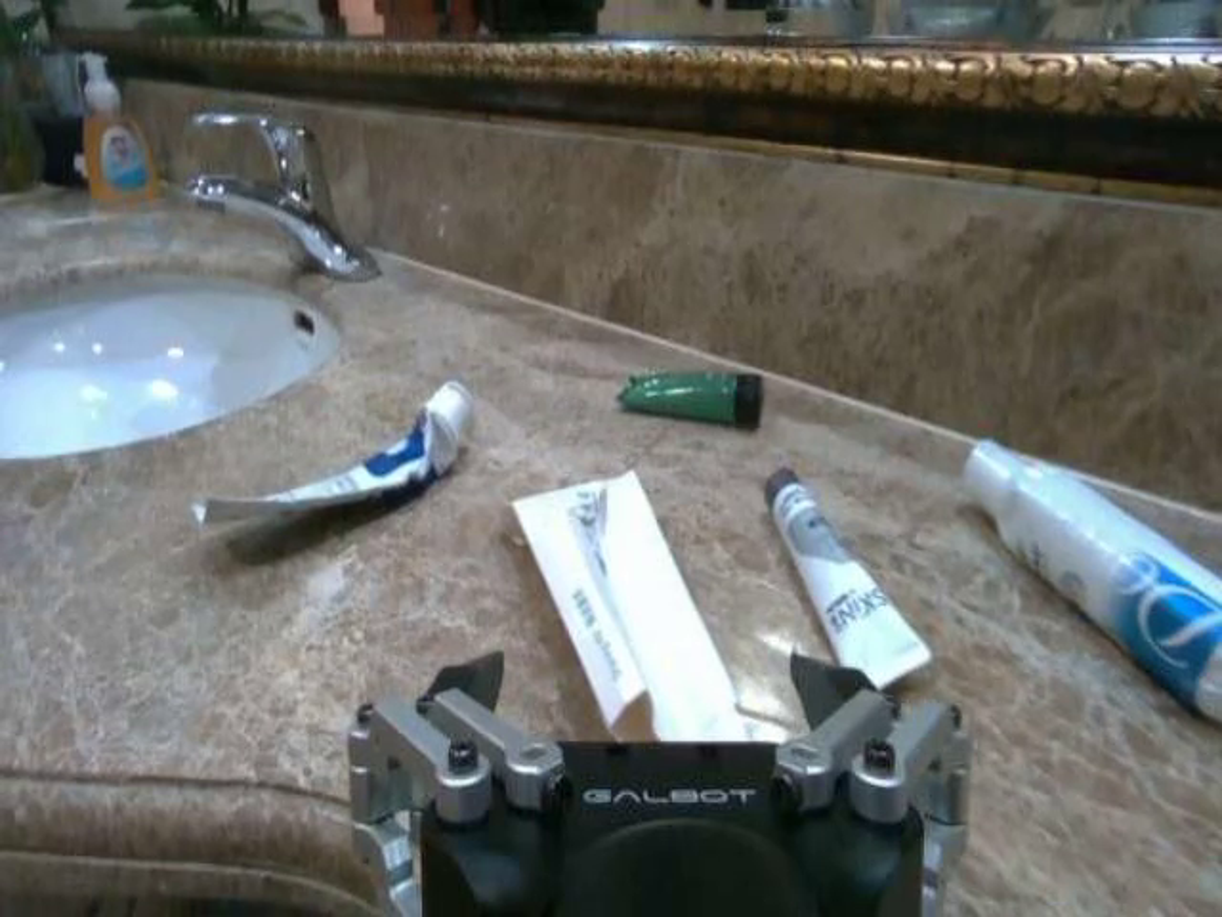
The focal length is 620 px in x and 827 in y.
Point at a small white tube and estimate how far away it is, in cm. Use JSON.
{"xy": [839, 597], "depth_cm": 28.1}
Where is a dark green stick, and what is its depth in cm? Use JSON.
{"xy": [690, 398], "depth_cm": 43.1}
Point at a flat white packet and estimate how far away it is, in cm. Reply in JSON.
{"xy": [621, 604], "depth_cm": 27.3}
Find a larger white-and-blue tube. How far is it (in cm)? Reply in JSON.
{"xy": [1106, 574], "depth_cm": 27.2}
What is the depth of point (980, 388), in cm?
40.7
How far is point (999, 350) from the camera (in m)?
0.394
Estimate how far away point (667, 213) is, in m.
0.511
